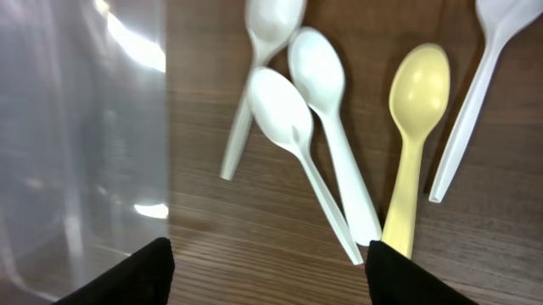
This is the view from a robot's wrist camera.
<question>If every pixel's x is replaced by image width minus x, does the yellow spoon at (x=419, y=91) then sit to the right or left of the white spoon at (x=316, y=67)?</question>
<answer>left</answer>
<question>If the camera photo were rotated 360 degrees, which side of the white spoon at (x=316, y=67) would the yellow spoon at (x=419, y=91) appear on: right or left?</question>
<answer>right</answer>
